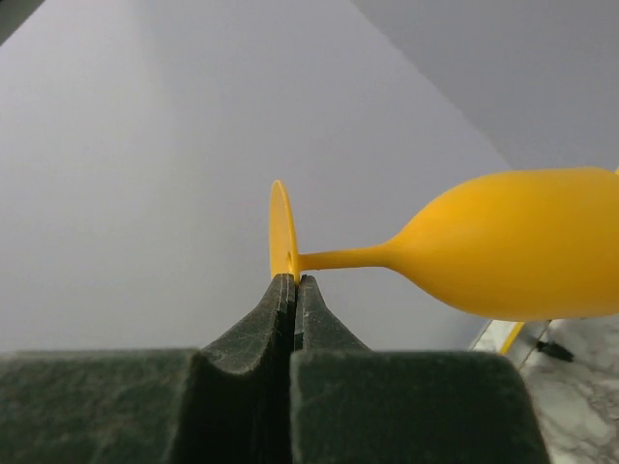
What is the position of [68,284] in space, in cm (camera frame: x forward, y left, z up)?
(57.0, 37.1, -7.6)

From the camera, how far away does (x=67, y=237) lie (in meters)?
0.56

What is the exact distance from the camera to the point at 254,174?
0.64 meters

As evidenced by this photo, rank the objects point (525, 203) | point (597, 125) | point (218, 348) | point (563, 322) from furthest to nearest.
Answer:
point (563, 322) → point (597, 125) → point (525, 203) → point (218, 348)

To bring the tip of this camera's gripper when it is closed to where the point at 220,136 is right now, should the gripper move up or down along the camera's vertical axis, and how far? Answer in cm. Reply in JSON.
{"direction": "up", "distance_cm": 18.0}

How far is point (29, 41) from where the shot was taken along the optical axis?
53.7cm

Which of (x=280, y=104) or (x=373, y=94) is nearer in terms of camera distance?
(x=280, y=104)

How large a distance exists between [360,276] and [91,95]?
528 mm

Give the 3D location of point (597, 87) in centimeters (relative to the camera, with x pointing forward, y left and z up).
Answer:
(51.1, -38.9, 20.1)

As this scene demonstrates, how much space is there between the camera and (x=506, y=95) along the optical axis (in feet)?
2.07

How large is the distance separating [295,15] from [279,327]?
679 mm

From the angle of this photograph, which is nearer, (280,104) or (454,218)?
(454,218)

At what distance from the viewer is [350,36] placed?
67.1 cm

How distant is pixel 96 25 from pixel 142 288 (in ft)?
1.32

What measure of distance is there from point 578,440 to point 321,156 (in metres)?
0.55

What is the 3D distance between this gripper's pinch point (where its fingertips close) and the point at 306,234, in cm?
52.1

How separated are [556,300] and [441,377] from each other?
0.16m

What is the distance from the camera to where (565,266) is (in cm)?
15.7

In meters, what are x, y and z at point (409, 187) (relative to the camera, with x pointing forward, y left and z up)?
(0.719, -0.184, 0.091)

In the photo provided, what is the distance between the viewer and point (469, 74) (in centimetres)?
64.5

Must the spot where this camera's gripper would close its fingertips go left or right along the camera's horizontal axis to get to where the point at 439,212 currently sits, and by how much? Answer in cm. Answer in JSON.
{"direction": "right", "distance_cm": 6.5}

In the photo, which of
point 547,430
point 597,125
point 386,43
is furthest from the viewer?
point 386,43

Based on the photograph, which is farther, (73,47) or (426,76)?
(426,76)

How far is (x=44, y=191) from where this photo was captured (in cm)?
55.3

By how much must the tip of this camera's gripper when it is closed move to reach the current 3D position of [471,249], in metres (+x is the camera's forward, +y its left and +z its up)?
(0.014, -0.075, 0.013)

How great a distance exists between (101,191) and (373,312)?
19.95 inches

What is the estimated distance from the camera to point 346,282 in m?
0.70
